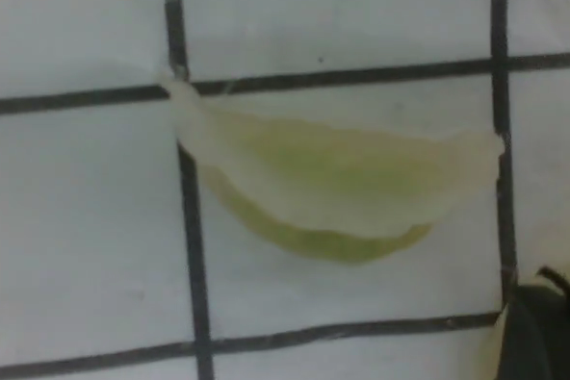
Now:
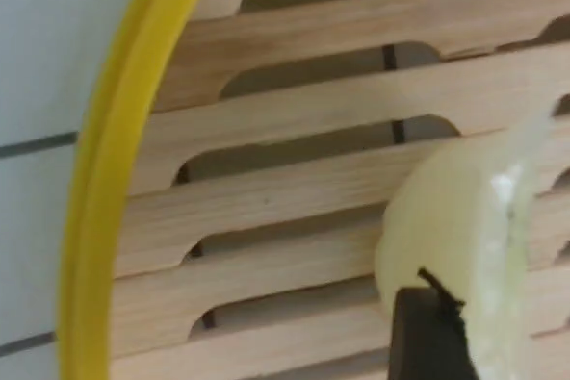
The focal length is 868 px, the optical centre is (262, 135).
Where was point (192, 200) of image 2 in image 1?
out of view
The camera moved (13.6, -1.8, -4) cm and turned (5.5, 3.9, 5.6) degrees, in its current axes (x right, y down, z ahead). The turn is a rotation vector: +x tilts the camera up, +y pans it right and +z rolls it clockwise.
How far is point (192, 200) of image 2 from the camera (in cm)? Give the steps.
Match in image 1: out of view, so can't triangulate
Depth by eye ≈ 16.7 cm
